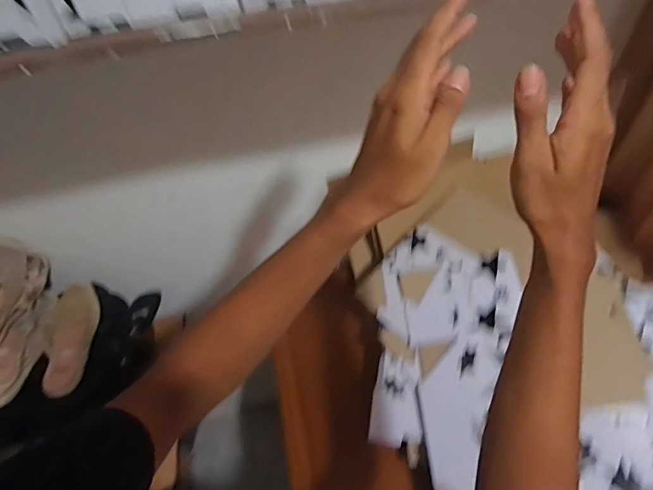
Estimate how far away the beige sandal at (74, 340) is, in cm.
82.6
